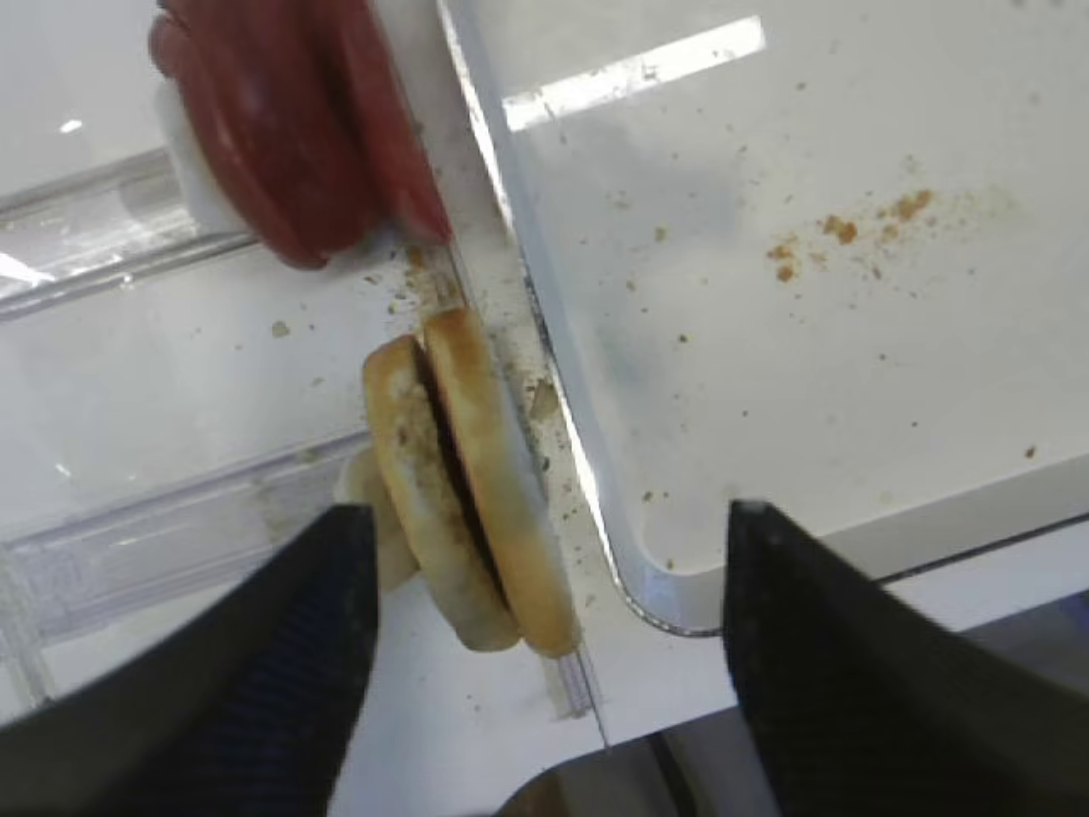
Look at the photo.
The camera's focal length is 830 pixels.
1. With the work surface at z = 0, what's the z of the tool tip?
15.6cm.
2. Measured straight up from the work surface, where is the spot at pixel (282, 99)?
5.4cm.
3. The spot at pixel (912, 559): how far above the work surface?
2.3cm.
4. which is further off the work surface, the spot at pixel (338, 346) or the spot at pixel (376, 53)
The spot at pixel (376, 53).
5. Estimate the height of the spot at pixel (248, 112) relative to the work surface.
6.0cm.
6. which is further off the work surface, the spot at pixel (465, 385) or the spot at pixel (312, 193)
The spot at pixel (465, 385).
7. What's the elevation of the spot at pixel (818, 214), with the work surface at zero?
0.0cm.
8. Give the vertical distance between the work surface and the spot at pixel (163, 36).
5.0cm.
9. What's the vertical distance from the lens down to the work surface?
27.2cm.
